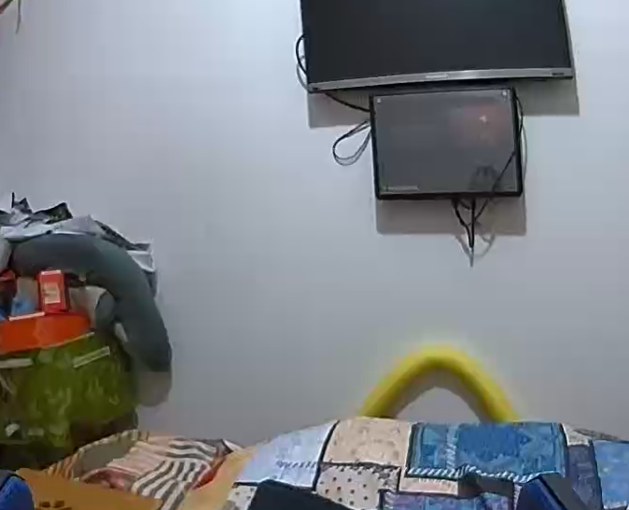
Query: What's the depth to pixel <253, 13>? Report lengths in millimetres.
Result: roughly 1681 millimetres
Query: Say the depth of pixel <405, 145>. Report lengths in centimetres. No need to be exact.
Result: roughly 151 centimetres
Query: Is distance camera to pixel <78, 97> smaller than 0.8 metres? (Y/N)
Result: N
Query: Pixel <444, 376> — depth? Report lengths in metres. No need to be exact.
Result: roughly 1.59 metres
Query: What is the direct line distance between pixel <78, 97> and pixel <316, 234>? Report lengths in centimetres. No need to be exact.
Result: roughly 102 centimetres
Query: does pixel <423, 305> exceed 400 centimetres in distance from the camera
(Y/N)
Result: N
